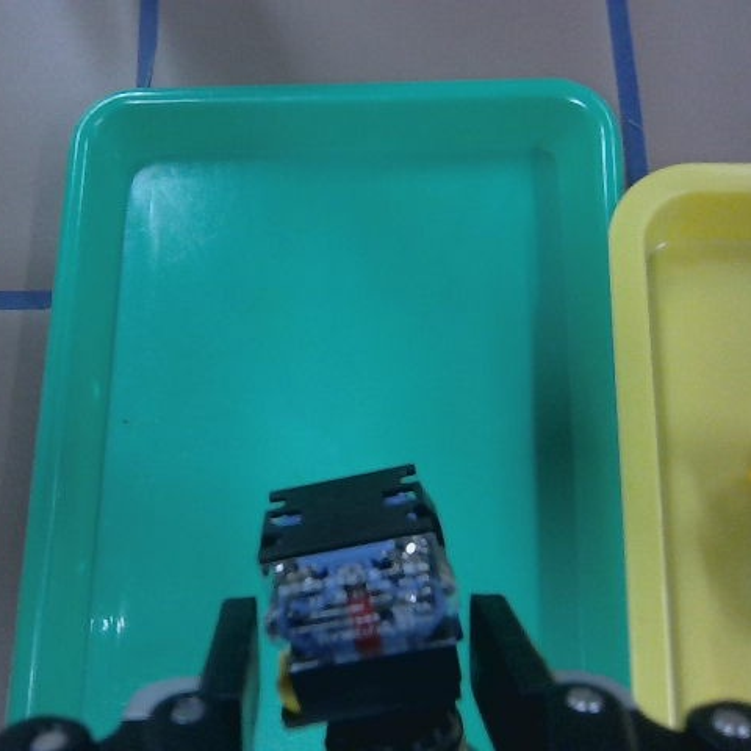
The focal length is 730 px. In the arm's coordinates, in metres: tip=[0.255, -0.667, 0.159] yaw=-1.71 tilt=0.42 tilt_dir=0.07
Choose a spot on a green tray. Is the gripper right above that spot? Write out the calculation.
Green tray: at (274, 312)
Spot straight below the gripper: (361, 637)
Gap right in the picture ≈ -0.040 m
Gap up in the picture ≈ 0.138 m
Picture right, in the arm's axes = (cos(yaw), sin(yaw)) = (cos(-1.71), sin(-1.71)) = (-0.139, -0.990)
Picture up, in the arm's axes = (-sin(yaw), cos(yaw)) = (0.990, -0.139)
Move = gap right · picture right + gap up · picture up = -0.040 · (-0.139, -0.990) + 0.138 · (0.990, -0.139) = (0.142, 0.020) m
New position = tip + move = (0.255, -0.667) + (0.142, 0.020) = (0.397, -0.647) m
Length of the move = √(0.142² + 0.020²) = 0.143 m
Lined up (within 0.02 m)? 0.143 ≥ 0.02, so no
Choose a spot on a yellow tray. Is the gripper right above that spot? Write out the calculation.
Yellow tray: at (681, 471)
Spot straight below the gripper: (361, 637)
Gap right in the picture ≈ 0.134 m
Gap up in the picture ≈ 0.056 m
Picture right, in the arm's axes = (cos(yaw), sin(yaw)) = (cos(-1.71), sin(-1.71)) = (-0.139, -0.990)
Picture up, in the arm's axes = (-sin(yaw), cos(yaw)) = (0.990, -0.139)
Move = gap right · picture right + gap up · picture up = 0.134 · (-0.139, -0.990) + 0.056 · (0.990, -0.139) = (0.037, -0.140) m
New position = tip + move = (0.255, -0.667) + (0.037, -0.140) = (0.292, -0.807) m
Length of the move = √(0.037² + (-0.140)²) = 0.145 m
Lined up (within 0.02 m)? 0.145 ≥ 0.02, so no
